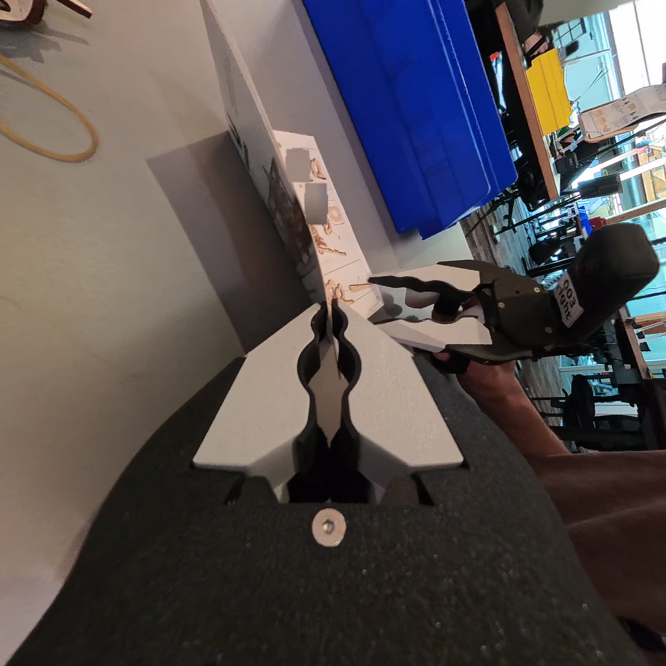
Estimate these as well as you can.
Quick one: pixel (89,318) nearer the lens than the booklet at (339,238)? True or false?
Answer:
true
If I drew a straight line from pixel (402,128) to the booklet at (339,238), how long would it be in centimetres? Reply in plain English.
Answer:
My estimate is 13.5 cm.
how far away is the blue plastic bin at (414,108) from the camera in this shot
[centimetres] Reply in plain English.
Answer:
Close to 26.0 cm.
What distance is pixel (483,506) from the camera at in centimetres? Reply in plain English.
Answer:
It's roughly 5.6 cm from the lens.
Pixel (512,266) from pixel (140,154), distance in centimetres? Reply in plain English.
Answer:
Approximately 441.1 cm.
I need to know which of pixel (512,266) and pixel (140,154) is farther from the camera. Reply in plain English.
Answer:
Pixel (512,266) is farther.
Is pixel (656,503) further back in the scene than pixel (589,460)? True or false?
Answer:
false
